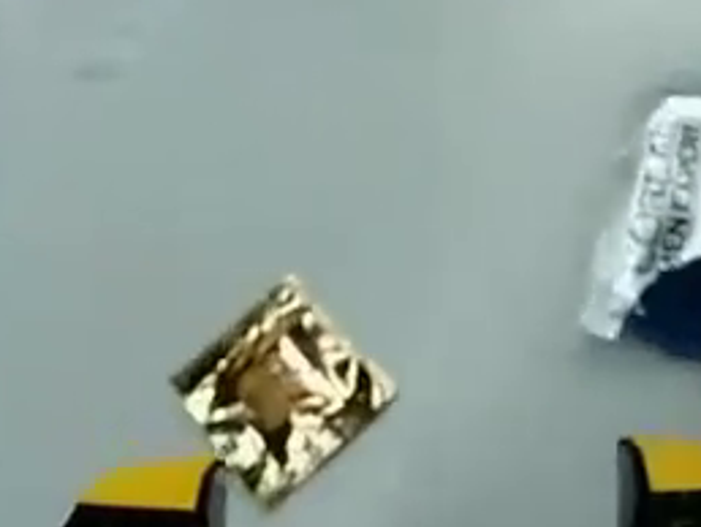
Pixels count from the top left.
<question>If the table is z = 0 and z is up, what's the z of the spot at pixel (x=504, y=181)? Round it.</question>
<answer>0 cm</answer>
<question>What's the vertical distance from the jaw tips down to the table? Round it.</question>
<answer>5 cm</answer>
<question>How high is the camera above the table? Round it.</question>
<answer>18 cm</answer>
